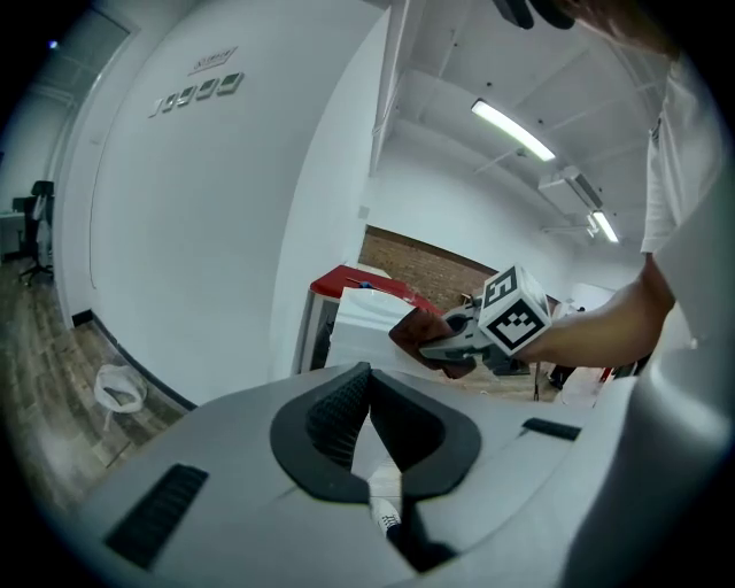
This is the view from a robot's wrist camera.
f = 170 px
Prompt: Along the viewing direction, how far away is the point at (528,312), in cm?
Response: 14.5 cm

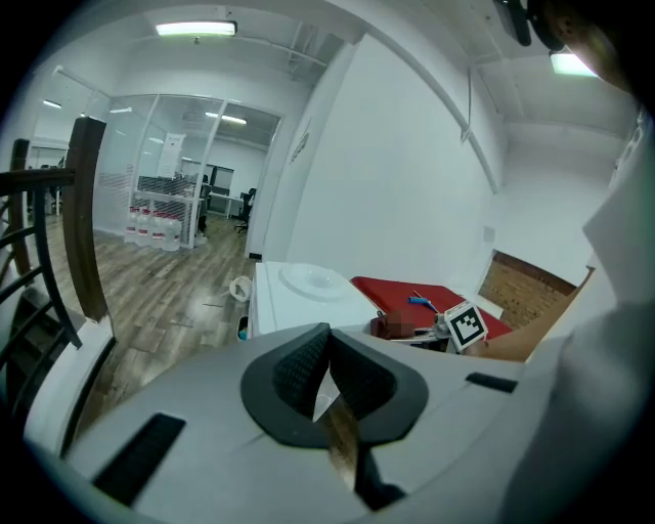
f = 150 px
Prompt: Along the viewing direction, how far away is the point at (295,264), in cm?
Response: 44.4 cm

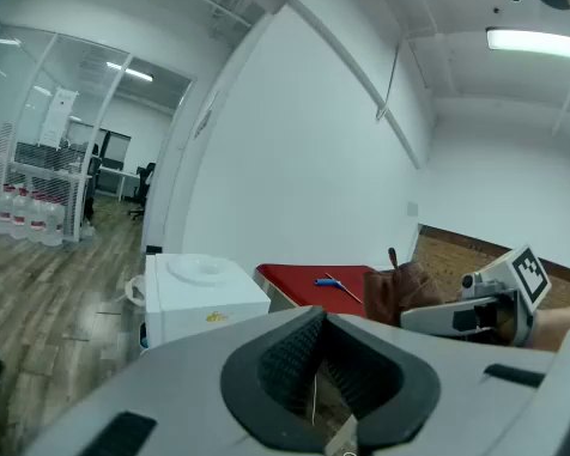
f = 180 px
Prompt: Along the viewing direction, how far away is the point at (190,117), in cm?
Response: 211.2 cm

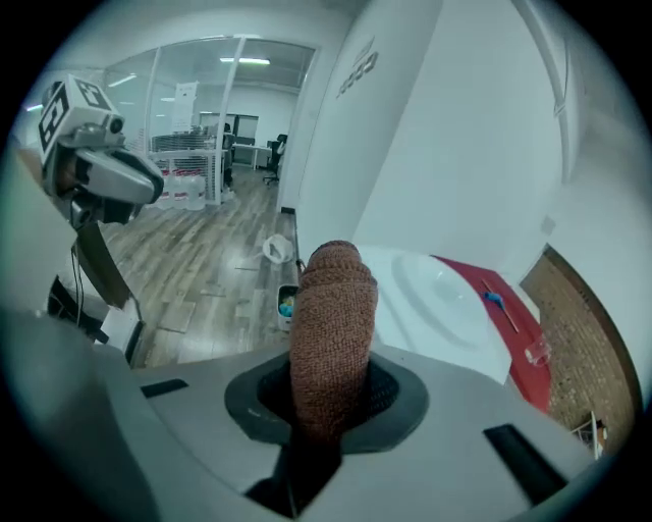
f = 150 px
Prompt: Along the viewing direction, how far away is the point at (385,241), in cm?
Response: 50.6 cm

